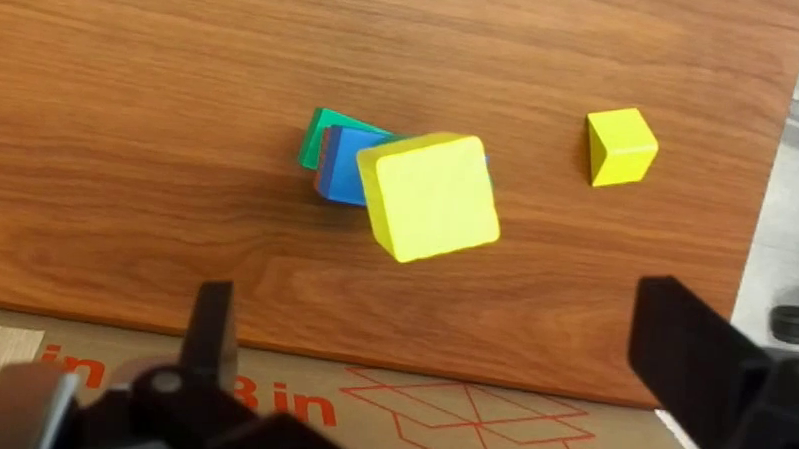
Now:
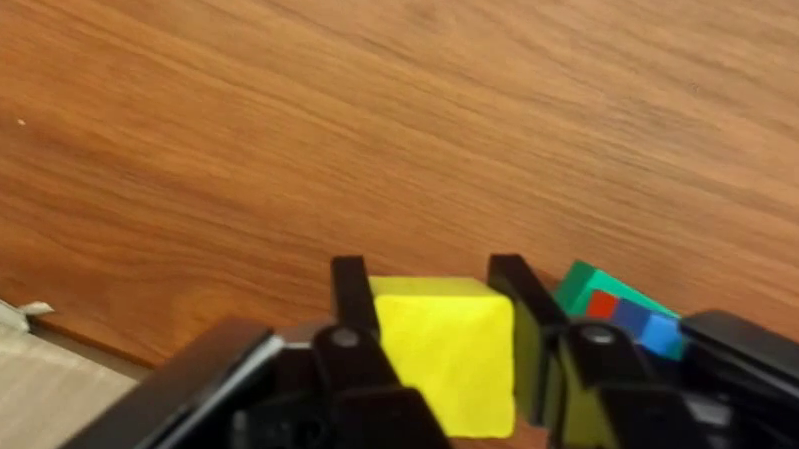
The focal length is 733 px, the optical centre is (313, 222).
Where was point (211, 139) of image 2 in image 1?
out of view
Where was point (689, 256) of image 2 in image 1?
[433, 90]
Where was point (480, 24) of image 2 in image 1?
out of view
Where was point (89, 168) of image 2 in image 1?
out of view
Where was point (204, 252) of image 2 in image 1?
out of view
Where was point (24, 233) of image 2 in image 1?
out of view
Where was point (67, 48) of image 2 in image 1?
out of view
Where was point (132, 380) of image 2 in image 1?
out of view
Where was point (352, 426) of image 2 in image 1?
on the gripper
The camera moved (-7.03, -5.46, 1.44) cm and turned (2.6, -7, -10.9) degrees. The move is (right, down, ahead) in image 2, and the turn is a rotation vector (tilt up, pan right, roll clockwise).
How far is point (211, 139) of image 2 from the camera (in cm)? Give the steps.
Same point in image 1: out of view, so can't triangulate
Estimated depth ≈ 38.7 cm
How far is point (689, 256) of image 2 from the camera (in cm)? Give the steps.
Same point in image 1: (433, 90)
Lens distortion: small
Without the rotation = (433, 90) rotated by (-2.6, 7, 10.9) degrees = (546, 155)
Shift in x = 546 - 689 = -143 px
Pixels from centre = 546 - 313 = 233 px
Depth = (focal length × move right - pixels from centre × move ahead) / shift = (733 × (-7.03) - 233 × 1.44) / (-143) = (-5152.99 - 335.52) / (-143) = -5488.51 / (-143) = 38.4 cm
